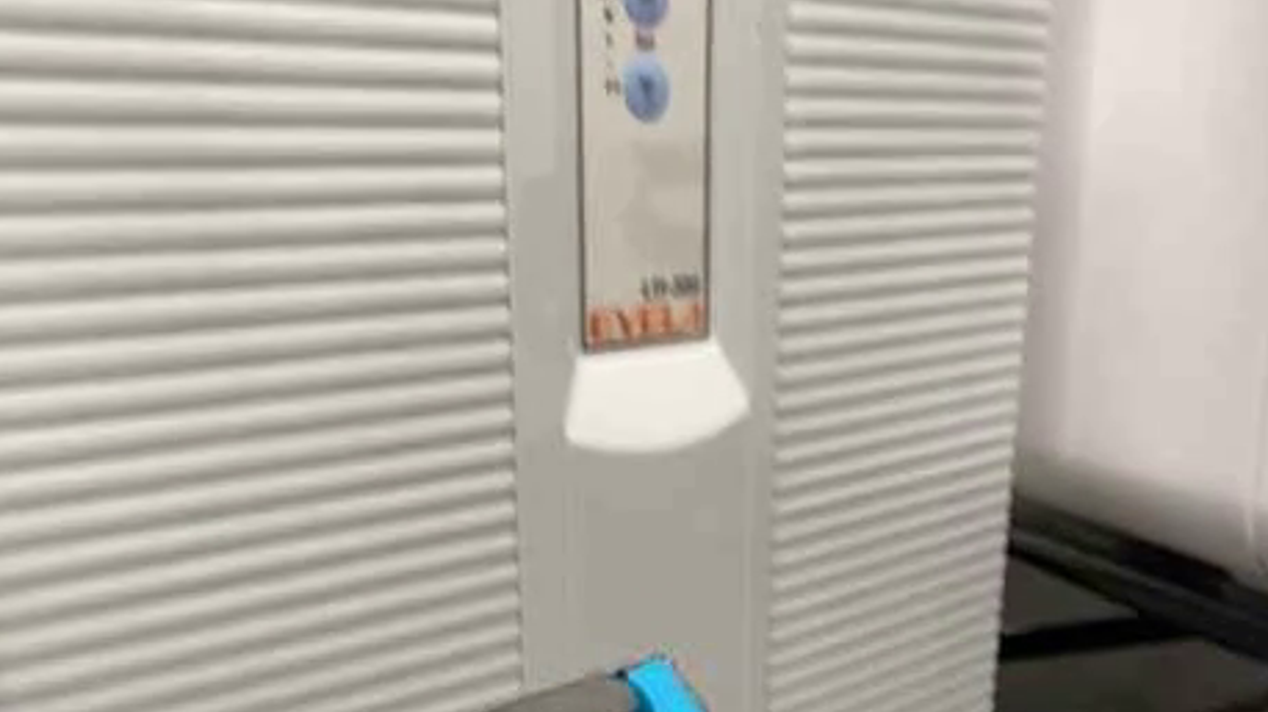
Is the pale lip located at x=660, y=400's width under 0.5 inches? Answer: No.
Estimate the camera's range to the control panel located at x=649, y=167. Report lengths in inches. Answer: 10.5 inches.
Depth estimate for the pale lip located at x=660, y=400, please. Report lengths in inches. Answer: 11.0 inches.
